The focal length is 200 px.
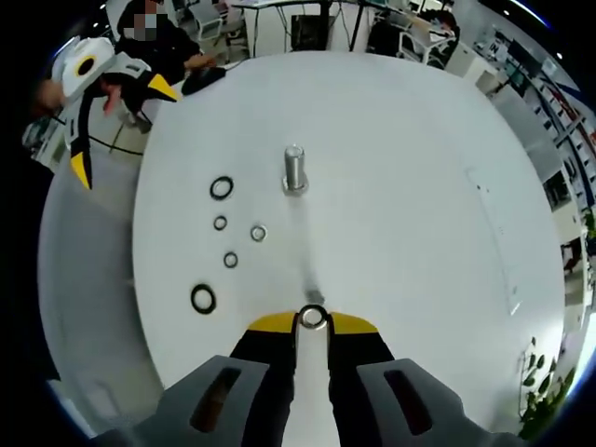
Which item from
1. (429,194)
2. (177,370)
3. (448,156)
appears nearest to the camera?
(177,370)

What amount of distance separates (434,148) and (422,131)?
0.040m

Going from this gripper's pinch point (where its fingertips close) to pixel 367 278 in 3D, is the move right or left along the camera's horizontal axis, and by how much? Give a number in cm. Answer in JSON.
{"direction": "right", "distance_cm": 6.4}

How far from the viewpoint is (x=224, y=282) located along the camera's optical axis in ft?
0.652

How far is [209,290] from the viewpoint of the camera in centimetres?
19.5

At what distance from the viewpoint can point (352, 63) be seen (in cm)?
35.3

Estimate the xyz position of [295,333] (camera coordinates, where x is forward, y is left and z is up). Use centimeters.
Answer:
(8.1, 0.4, -4.8)

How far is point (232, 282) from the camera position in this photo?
19.9cm

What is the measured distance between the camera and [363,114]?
0.286 metres

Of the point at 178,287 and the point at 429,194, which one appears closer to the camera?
the point at 178,287

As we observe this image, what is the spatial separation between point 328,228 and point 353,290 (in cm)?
7.4

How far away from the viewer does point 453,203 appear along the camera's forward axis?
24.0 centimetres

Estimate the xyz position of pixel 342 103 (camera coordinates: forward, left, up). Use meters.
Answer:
(0.292, -0.065, 0.217)

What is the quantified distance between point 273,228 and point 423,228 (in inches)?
7.48

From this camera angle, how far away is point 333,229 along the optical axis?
222 millimetres

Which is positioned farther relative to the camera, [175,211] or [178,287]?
[175,211]

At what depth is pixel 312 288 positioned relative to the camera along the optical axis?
201 millimetres

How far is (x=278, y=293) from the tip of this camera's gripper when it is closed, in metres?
0.079

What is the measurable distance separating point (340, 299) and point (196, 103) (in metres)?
0.421

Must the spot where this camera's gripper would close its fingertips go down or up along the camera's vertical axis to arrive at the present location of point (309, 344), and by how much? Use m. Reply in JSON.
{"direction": "down", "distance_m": 0.060}

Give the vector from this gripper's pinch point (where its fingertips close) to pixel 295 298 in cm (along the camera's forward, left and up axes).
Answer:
(7.2, 1.4, -1.2)

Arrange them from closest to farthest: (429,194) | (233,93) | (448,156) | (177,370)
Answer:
(177,370) < (429,194) < (448,156) < (233,93)

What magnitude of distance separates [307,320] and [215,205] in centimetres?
17.9

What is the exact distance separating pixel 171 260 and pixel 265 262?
12.3 centimetres

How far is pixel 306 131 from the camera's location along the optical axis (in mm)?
266

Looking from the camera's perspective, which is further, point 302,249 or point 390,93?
point 390,93

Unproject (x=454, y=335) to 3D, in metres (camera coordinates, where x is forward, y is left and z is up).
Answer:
(0.181, -0.204, -0.147)
